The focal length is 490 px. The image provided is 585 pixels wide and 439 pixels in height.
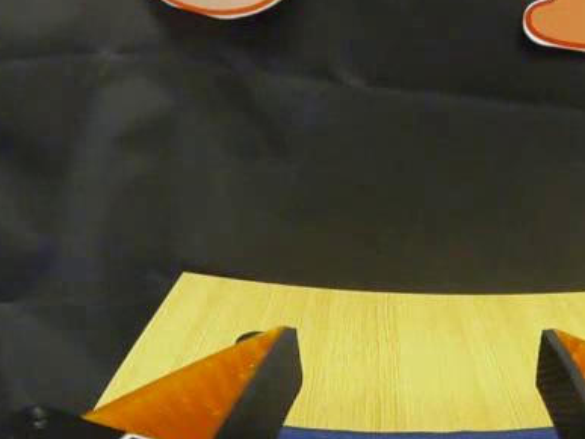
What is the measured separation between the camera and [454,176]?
54.7 centimetres

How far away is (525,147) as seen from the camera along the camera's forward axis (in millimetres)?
508

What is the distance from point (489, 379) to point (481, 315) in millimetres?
142

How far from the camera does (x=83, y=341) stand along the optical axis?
74.6cm

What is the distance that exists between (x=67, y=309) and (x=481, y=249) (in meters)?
0.64

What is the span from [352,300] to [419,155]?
266 mm

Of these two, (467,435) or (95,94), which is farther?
(95,94)

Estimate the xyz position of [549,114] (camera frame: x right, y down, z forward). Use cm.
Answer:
(28.9, -13.1, 47.9)

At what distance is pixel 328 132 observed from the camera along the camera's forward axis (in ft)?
1.78

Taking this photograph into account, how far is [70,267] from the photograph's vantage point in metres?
0.69

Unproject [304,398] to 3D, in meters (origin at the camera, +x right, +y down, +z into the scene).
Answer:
(0.002, 0.225, 0.508)

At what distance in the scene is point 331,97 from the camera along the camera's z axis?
0.52 meters

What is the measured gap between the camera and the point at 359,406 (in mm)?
496

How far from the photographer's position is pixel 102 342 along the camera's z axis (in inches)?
29.66

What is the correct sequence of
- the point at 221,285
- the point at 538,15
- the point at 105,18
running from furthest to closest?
the point at 221,285, the point at 105,18, the point at 538,15

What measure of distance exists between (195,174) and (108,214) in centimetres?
15.8

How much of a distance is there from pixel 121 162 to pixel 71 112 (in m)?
0.10

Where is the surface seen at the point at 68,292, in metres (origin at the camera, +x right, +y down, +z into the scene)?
(-0.362, 0.142, 0.712)

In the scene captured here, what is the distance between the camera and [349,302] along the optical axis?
2.222ft

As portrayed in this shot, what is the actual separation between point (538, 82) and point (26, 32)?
0.64 metres

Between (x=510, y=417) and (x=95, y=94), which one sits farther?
(x=95, y=94)

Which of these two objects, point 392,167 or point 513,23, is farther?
point 392,167

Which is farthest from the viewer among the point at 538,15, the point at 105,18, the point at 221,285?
the point at 221,285
